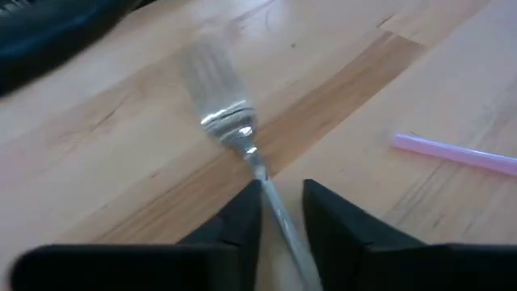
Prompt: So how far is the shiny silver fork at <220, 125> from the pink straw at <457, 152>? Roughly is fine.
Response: Around 4 inches

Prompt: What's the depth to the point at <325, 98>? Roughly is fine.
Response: Around 6 inches

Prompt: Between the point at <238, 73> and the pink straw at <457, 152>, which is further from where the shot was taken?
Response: The point at <238, 73>

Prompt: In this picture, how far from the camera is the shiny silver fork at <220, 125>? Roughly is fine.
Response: Around 5 inches

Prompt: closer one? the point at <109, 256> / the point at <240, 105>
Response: The point at <109, 256>

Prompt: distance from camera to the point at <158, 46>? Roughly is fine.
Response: Around 8 inches

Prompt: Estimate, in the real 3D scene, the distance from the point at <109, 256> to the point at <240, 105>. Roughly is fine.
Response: Around 4 inches

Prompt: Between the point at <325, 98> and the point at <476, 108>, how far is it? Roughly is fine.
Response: Around 3 inches

